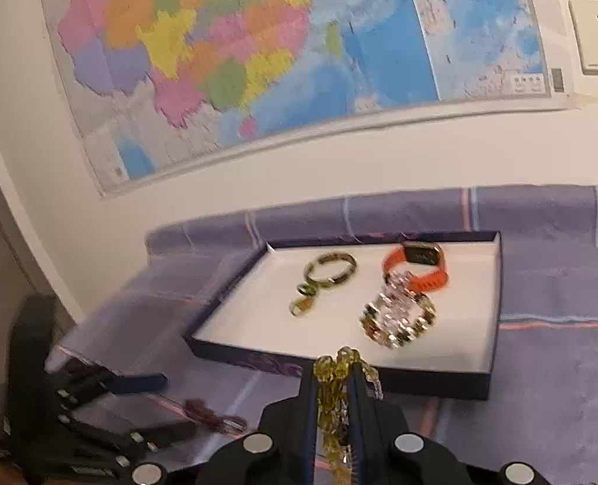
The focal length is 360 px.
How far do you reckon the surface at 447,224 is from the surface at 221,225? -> 381 mm
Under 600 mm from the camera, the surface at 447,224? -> yes
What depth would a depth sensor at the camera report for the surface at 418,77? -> 380 mm
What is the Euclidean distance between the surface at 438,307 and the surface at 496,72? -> 275 mm
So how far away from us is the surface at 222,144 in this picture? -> 570 mm
